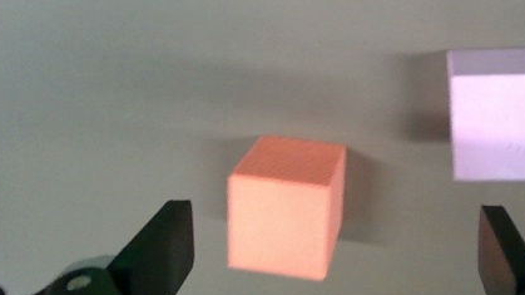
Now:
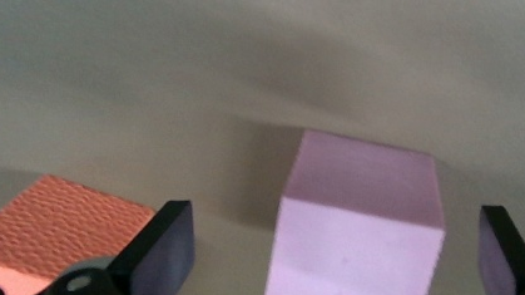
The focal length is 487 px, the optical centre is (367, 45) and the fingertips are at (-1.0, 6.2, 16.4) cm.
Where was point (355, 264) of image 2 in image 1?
[515, 116]
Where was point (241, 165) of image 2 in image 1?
[404, 93]
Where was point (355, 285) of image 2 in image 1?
[519, 136]
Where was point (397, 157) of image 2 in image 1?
[524, 50]
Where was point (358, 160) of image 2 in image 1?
[495, 56]
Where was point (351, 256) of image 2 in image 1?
[510, 111]
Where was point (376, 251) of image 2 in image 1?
out of view
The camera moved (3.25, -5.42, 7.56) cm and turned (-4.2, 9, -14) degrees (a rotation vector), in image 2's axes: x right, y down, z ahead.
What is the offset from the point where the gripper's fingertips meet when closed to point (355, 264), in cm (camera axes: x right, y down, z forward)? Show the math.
Match in image 1: (515, 116)
Lens distortion: small
Without the rotation = (515, 116) rotated by (4.2, -9, 14) degrees = (418, 102)
Disparity in y = 102 − 264 = -162 px
Pixels from centre = 102 − 45 = 57 px
Depth = (focal length × move down − pixels from centre × move ahead) / disparity = (487 × (-5.42) − 57 × 7.56) / (-162) = (-2639.54 − 430.92) / (-162) = -3070.46 / (-162) = 19.0 cm
Right of the camera = (x − centre x) × depth / focal length = (355 − 367) × 19.0 / 487 = -0.5 cm
Down from the camera = (y − centre y) × depth / focal length = (264 − 45) × 19.0 / 487 = 8.5 cm
Offset = (right, down, depth) − fingertips = (-0.5, 8.5, 19.0) − (-1.0, 6.2, 16.4) = (0.5, 2.3, 2.6) cm
Would the fingertips close on that exact spot? no
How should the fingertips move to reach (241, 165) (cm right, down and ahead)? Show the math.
Match in image 1: (404, 93)
Lens distortion: small
Without the rotation = (404, 93) rotated by (4.2, -9, 14) degrees = (320, 56)
Disparity in y = 56 − 165 = -109 px
Pixels from centre = 56 − 45 = 11 px
Depth = (focal length × move down − pixels from centre × move ahead) / disparity = (487 × (-5.42) − 11 × 7.56) / (-109) = (-2639.54 − 83.16) / (-109) = -2722.7 / (-109) = 25.0 cm
Right of the camera = (x − centre x) × depth / focal length = (241 − 367) × 25.0 / 487 = -6.5 cm
Down from the camera = (y − centre y) × depth / focal length = (165 − 45) × 25.0 / 487 = 6.2 cm
Offset = (right, down, depth) − fingertips = (-6.5, 6.2, 25.0) − (-1.0, 6.2, 16.4) = (-5.5, 0.0, 8.6) cm
Would the fingertips close on that exact spot? no
